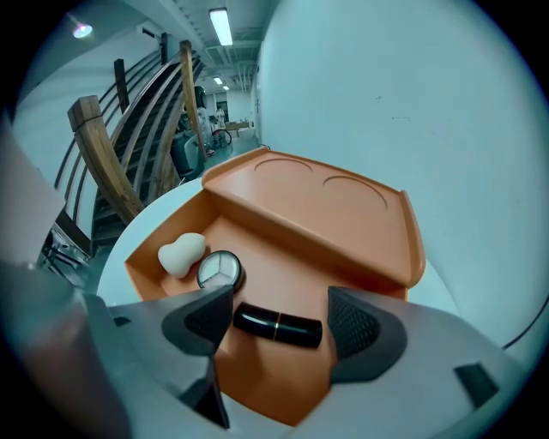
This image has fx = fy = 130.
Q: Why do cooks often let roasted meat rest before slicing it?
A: So it keeps more of its juices
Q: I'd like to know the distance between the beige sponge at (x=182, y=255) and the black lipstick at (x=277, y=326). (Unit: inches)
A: About 4.5 in apart.
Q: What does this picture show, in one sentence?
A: A gripper is positioned around a black tube inside an open orange box that also holds a few other small items.
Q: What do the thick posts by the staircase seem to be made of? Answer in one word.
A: Wood
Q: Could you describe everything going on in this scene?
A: An open orange box sits on a round white table, holding a pale rounded sponge-like item, a small round compact-like case and a shiny black tube. Two gripper fingers reach in from the bottom, on either side of the black tube. Behind the table are a white wall, a staircase with wooden posts and a long hallway with ceiling lights.
